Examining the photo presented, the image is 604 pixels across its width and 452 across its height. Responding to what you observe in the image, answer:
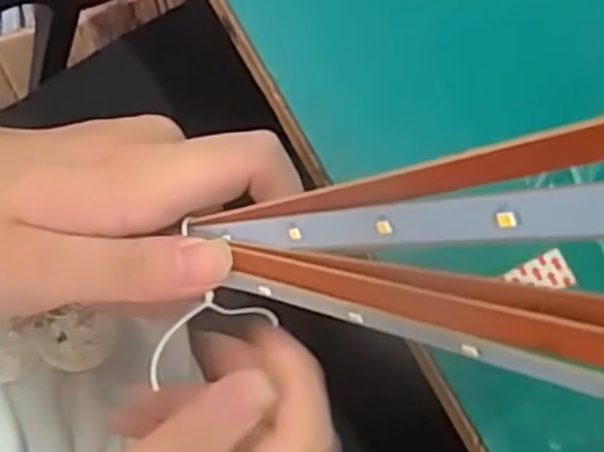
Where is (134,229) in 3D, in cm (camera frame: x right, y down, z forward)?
(-5.0, 0.1, 22.8)

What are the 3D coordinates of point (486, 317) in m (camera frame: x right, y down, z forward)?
(0.039, 0.020, 0.165)

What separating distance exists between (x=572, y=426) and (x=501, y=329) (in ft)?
0.282

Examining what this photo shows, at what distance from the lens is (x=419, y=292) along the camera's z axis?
176mm

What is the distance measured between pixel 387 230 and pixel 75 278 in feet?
0.329

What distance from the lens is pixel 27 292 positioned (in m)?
0.223

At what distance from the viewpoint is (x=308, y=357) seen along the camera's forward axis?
9.12 inches

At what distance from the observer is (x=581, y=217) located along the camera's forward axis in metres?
0.132

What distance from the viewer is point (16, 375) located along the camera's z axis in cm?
32.0

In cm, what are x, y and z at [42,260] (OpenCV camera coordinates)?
(-7.5, 1.0, 22.0)

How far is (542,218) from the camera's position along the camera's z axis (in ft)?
0.455

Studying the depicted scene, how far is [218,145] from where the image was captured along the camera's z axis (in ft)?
0.749

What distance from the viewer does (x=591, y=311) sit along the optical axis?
14.9 centimetres

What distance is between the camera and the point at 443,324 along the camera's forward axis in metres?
0.176
